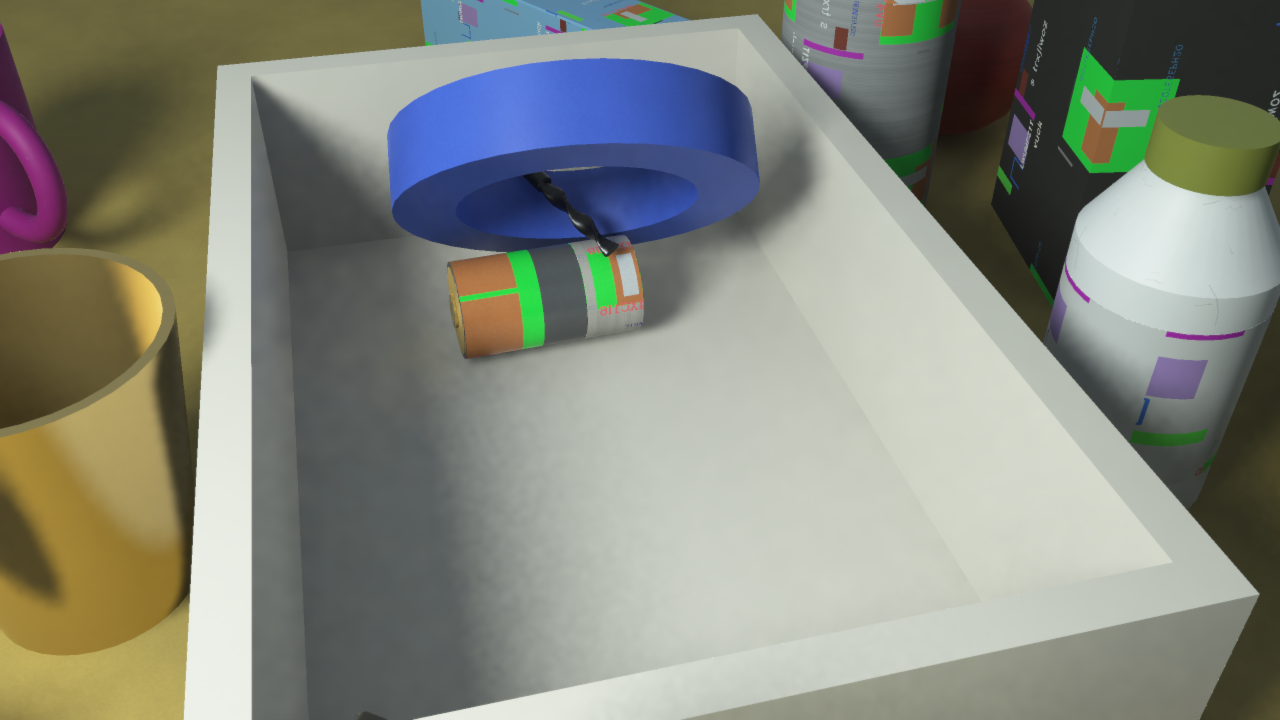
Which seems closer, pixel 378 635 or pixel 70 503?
pixel 70 503

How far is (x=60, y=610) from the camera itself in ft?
0.974

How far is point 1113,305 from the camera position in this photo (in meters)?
0.315

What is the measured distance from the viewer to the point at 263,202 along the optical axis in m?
0.388

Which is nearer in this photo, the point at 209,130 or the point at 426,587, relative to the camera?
the point at 426,587

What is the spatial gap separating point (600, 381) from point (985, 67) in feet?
0.745

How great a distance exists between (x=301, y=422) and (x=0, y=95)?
0.173 m

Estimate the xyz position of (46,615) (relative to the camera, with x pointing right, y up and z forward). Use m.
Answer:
(-0.147, -0.064, 0.298)

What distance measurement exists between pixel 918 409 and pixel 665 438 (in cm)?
7.9

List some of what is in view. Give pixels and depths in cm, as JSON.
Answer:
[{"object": "cup", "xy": [93, 455], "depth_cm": 27.0}, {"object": "battery", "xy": [544, 296], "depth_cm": 39.1}]

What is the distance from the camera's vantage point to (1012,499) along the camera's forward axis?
29.8cm

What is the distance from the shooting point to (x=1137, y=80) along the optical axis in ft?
1.249

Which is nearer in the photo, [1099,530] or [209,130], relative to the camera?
[1099,530]

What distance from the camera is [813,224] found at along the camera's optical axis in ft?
1.326

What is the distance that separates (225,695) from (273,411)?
120 millimetres

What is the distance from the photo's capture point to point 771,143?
1.421 ft

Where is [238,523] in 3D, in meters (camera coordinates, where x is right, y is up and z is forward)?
(-0.082, -0.033, 0.245)

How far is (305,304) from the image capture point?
431 millimetres
